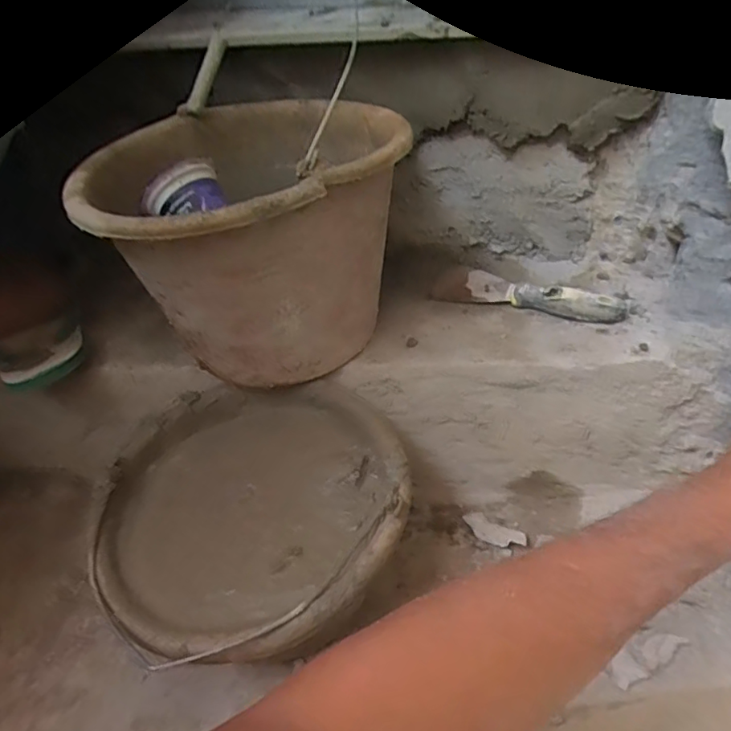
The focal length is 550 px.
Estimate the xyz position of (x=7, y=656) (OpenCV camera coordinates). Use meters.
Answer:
(-0.340, 0.277, 0.527)

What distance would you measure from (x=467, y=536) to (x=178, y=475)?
29.8cm

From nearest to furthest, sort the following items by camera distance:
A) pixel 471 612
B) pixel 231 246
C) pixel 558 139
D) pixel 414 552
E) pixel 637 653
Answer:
pixel 471 612 < pixel 231 246 < pixel 637 653 < pixel 558 139 < pixel 414 552

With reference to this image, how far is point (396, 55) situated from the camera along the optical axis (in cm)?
52.2

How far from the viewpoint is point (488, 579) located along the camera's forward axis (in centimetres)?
30.8

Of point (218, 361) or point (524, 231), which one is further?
point (524, 231)

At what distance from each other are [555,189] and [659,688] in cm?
46.0

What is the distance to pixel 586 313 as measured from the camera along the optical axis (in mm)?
532

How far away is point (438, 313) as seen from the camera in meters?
0.581

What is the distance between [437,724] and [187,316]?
1.154 ft

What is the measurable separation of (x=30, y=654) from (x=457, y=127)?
0.655m

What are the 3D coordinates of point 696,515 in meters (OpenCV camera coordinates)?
(0.181, 0.082, 0.303)

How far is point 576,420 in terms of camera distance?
0.536m

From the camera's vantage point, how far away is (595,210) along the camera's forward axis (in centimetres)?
55.7

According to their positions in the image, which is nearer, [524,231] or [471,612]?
[471,612]

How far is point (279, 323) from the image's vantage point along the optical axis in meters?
0.462

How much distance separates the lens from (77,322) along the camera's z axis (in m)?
0.607

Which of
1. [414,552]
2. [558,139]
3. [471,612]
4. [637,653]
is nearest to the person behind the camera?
[471,612]

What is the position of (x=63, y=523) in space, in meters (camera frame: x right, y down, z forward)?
(-0.353, 0.185, 0.649)

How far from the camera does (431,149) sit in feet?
1.887

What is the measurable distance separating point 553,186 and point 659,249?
118 millimetres

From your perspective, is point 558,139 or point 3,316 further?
point 3,316

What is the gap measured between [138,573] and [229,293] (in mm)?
225
